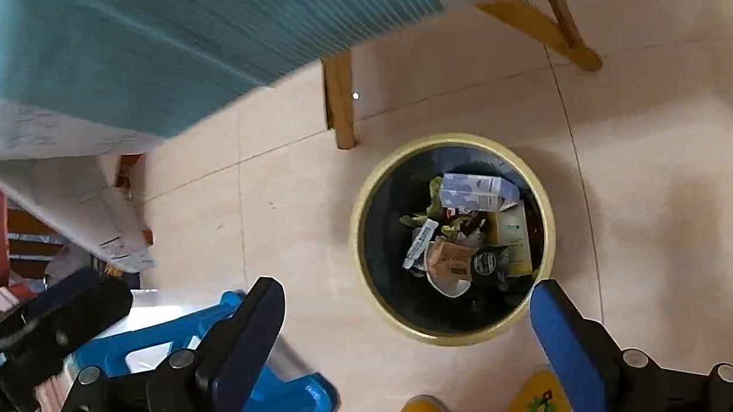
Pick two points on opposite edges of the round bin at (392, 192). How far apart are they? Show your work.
Physical size ≈ 24.2 cm
Edges: (404, 145), (506, 328)
Size in pixels = sqrt((506 - 404)^2 + (328 - 145)^2) = 210 px
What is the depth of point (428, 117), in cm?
70.0
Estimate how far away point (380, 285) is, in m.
0.460
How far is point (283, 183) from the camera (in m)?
0.828
